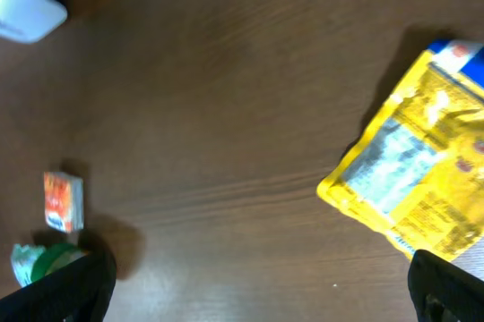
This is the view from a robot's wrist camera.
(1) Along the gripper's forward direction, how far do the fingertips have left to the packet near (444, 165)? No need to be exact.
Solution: Around 13 cm forward.
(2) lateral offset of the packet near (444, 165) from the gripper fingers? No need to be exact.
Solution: Should be 15 cm to the right.
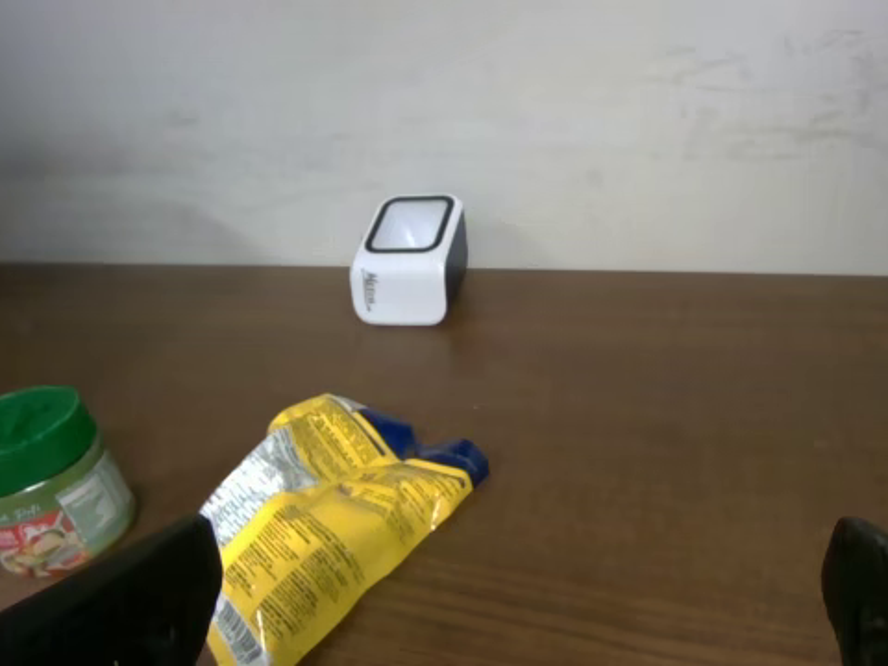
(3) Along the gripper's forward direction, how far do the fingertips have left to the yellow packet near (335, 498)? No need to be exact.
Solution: Around 18 cm forward.
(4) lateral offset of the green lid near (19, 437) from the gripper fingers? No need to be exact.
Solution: Should be 25 cm to the left.
